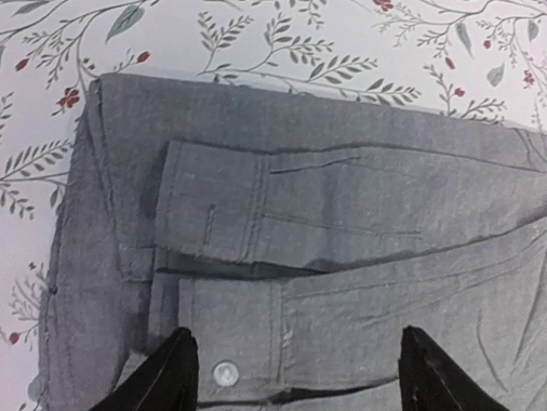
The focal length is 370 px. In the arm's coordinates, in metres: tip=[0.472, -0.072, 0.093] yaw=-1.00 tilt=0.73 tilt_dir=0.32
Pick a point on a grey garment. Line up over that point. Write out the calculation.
Grey garment: pixel (316, 201)
Where the gripper would land: (263, 307)
Offset right in the picture ~ 0.027 m
Offset up in the picture ~ 0.054 m
Picture right, in the arm's axes = (cos(yaw), sin(yaw)) = (cos(-1.00), sin(-1.00)) = (0.540, -0.841)
Picture up, in the arm's axes = (-sin(yaw), cos(yaw)) = (0.841, 0.540)
Move = offset right * picture right + offset up * picture up = 0.027 * (0.540, -0.841) + 0.054 * (0.841, 0.540) = (0.060, 0.006) m
Goal = tip + move = (0.472, -0.072) + (0.060, 0.006) = (0.532, -0.066) m
Distance to move = sqrt(0.060**2 + 0.006**2) = 0.060 m
Lined up already (within 0.02 m)? 0.060 >= 0.02, so no
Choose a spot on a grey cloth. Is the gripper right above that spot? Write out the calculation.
Grey cloth: pixel (194, 175)
Where the gripper would land: (263, 307)
Offset right in the picture ~ -0.036 m
Offset up in the picture ~ 0.065 m
Picture right, in the arm's axes = (cos(yaw), sin(yaw)) = (cos(-1.00), sin(-1.00)) = (0.540, -0.841)
Picture up, in the arm's axes = (-sin(yaw), cos(yaw)) = (0.841, 0.540)
Move = offset right * picture right + offset up * picture up = -0.036 * (0.540, -0.841) + 0.065 * (0.841, 0.540) = (0.035, 0.065) m
Goal = tip + move = (0.472, -0.072) + (0.035, 0.065) = (0.507, -0.007) m
Distance to move = sqrt(0.035**2 + 0.065**2) = 0.074 m
Lined up (within 0.02 m)? 0.074 >= 0.02, so no
